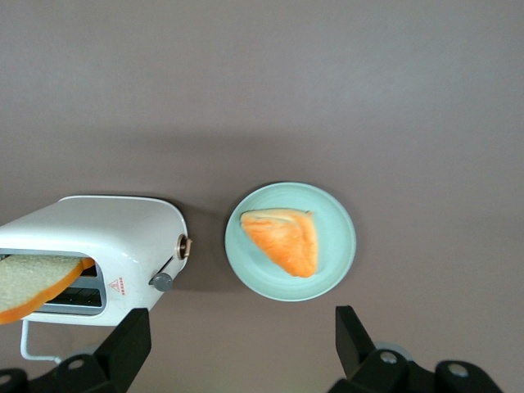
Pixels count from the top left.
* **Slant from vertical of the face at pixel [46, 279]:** 7 deg
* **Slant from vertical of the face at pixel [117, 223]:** 0 deg
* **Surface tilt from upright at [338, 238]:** 81 deg
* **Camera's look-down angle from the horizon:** 73 deg
